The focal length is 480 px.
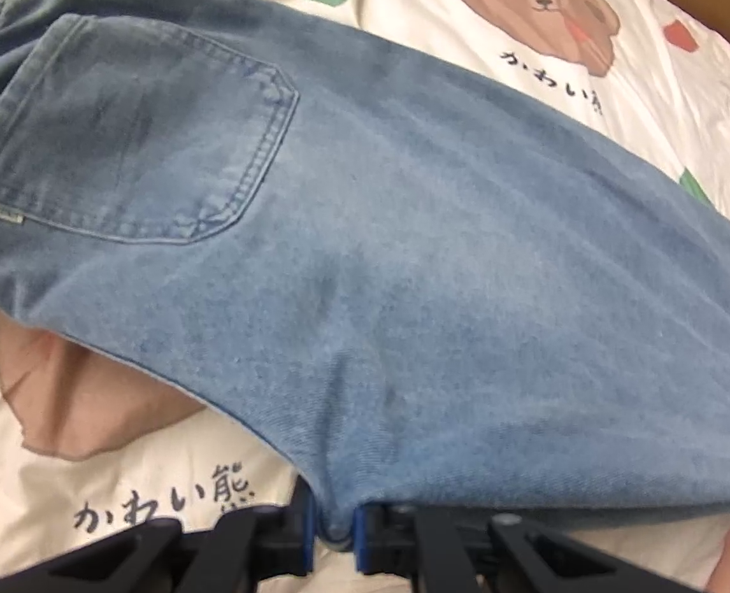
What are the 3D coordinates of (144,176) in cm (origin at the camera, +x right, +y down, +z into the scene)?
(-7.5, -4.4, 14.9)

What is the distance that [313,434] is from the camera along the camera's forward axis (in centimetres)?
11.9

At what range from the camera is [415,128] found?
0.182 meters

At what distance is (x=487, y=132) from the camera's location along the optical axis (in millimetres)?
191

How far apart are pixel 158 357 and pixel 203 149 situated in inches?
3.03

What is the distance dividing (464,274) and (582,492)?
77mm

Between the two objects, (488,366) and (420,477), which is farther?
(488,366)

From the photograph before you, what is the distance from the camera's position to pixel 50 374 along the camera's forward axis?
0.458ft

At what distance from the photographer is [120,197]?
144mm

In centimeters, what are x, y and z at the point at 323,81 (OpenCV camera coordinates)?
(-1.6, -8.9, 18.1)

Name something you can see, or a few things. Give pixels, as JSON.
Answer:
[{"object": "bed sheet", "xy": [525, 11]}]

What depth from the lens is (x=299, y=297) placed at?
136mm

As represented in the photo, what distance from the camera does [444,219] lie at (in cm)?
16.2

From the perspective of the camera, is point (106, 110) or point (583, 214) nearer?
point (106, 110)

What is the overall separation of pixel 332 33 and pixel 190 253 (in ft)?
0.397

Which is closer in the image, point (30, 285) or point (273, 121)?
point (30, 285)

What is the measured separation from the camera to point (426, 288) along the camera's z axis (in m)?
0.145

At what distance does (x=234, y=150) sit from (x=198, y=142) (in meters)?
0.014
